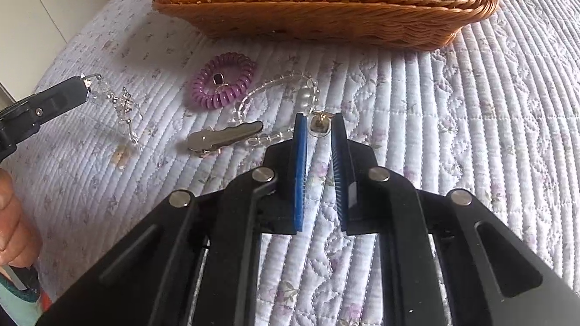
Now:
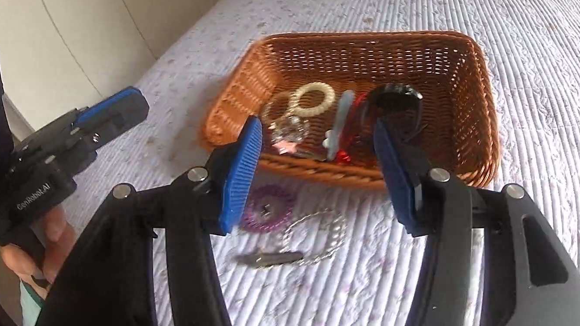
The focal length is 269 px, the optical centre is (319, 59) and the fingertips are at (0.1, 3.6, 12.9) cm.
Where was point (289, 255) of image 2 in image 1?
[244, 127]
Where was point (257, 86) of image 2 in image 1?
out of view
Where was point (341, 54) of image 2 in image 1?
out of view
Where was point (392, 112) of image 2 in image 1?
out of view
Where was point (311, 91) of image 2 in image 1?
out of view
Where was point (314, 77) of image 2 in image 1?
out of view
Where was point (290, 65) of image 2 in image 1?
out of view
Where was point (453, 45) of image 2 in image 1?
out of view
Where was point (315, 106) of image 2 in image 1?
out of view
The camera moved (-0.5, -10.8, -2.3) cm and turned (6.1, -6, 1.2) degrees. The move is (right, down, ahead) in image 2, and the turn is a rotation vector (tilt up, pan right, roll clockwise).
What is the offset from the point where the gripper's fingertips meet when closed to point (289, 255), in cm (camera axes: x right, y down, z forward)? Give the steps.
Same point in image 1: (244, 127)
Lens distortion: too large to triangulate
Estimated depth ≈ 18.7 cm
Right of the camera ≈ -2.7 cm
Down from the camera ≈ 17.1 cm
From the fingertips = (right, down, depth) − fingertips = (-2.7, 17.1, 18.7) − (0.1, 3.6, 12.9) = (-2.8, 13.5, 5.8) cm
If I closed now, would that point be between the fingertips? no
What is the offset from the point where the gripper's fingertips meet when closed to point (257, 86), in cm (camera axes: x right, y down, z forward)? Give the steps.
Same point in image 1: out of view, so can't triangulate
Estimated depth ≈ 34.1 cm
Right of the camera ≈ -8.1 cm
Down from the camera ≈ 3.6 cm
From the fingertips = (right, down, depth) − fingertips = (-8.1, 3.6, 34.1) − (0.1, 3.6, 12.9) = (-8.2, 0.0, 21.2) cm
If I closed now, would that point be between the fingertips? no
